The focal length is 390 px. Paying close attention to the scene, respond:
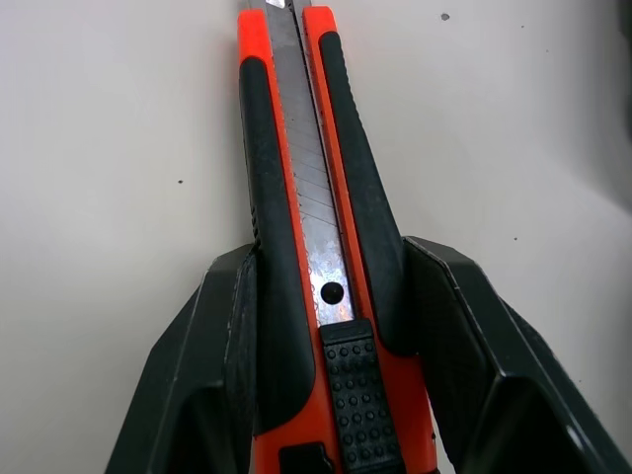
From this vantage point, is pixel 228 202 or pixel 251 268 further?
pixel 228 202

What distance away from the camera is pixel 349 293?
84mm

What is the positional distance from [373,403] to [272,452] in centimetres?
2.1

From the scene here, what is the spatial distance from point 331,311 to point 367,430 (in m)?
0.024

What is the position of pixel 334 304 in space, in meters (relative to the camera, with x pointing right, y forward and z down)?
(0.004, 0.083, 0.014)

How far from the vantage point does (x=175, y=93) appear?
4.34 inches

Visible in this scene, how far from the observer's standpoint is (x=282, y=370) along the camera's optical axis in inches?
2.92

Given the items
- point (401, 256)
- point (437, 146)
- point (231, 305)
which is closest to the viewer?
point (231, 305)

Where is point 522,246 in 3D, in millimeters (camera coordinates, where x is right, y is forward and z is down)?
(58, 109, 3)

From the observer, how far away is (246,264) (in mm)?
75

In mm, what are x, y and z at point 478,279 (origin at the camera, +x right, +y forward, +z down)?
(28, 66, 7)

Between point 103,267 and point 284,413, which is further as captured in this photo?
point 103,267

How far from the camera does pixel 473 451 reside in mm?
61

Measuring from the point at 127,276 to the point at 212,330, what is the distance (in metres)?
0.046

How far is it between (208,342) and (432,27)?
0.120 m

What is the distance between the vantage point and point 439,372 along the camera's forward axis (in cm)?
6.8

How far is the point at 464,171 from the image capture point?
113 mm

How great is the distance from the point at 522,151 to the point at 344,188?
0.209ft

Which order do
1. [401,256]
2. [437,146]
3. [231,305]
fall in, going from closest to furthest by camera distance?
[231,305] → [401,256] → [437,146]

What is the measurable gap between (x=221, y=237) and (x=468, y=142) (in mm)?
77

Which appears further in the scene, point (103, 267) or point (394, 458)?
point (103, 267)

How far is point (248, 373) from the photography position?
6.6 centimetres

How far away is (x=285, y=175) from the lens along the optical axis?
91mm
